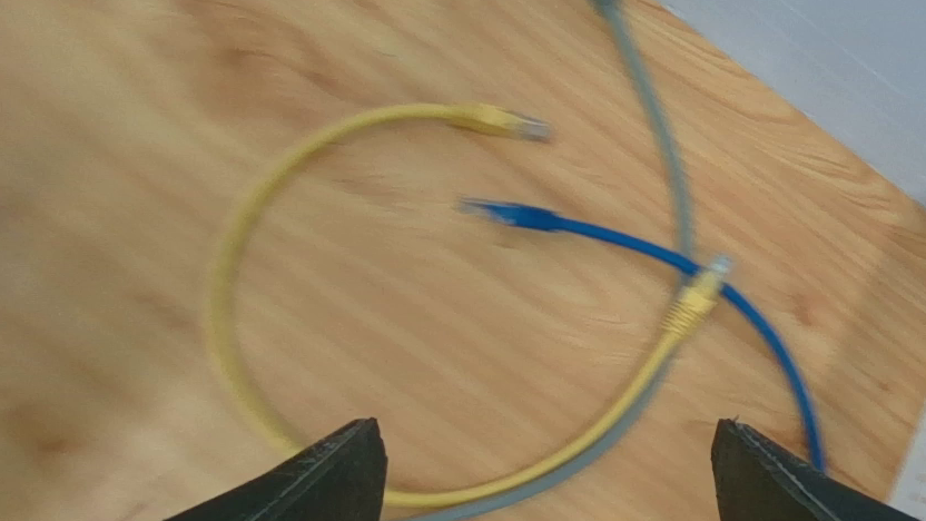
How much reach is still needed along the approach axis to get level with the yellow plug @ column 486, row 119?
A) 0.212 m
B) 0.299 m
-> A
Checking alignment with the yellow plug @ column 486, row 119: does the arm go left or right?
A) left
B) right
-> A
